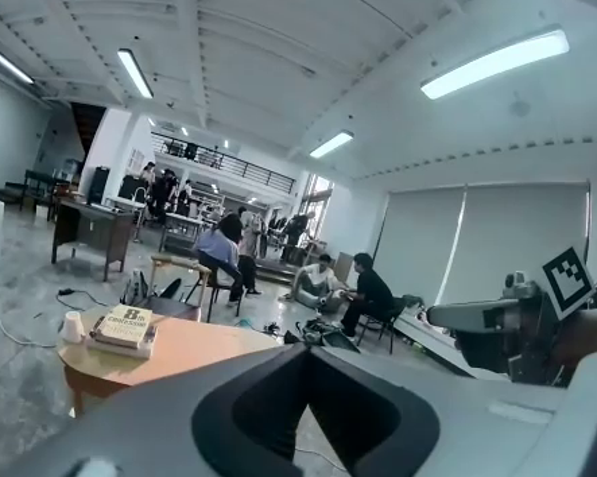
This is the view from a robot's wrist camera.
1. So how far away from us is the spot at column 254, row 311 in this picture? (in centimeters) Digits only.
244.7
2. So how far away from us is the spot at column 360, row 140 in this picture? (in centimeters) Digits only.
320.6
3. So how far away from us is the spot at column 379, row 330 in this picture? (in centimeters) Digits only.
289.9
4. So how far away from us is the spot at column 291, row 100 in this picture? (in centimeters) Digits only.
265.0
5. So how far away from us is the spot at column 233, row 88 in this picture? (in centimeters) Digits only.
262.4
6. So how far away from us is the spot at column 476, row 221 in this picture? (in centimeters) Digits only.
239.4
